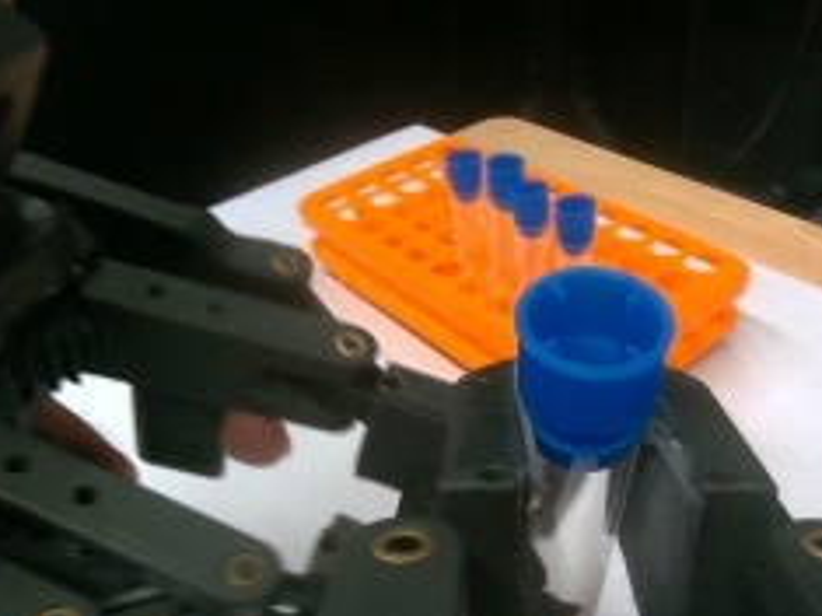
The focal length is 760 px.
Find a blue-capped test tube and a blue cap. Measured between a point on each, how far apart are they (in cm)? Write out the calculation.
Blue-capped test tube: at (459, 162), depth ≈ 32.3 cm
Blue cap: at (596, 320), depth ≈ 7.6 cm
Difference in the image plane ≈ 9.2 cm
Depth difference = 32.3 - 7.6 = 24.7 cm
Distance = √(difference in the image plane² + depth difference²) = √(9.2² + 24.7²) = 26.4 cm
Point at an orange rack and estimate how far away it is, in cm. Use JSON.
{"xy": [379, 215], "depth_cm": 43.7}
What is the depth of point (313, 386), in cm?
14.4
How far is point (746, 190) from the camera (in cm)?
165.3
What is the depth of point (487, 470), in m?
0.076
